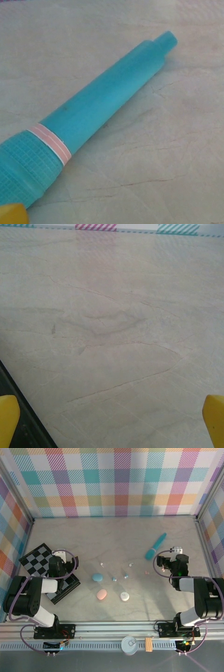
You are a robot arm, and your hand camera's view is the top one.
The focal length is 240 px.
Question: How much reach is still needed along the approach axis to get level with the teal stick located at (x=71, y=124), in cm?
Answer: 8.4 centimeters forward.

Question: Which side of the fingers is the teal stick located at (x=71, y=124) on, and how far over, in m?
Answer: 0.051 meters to the left, roughly.

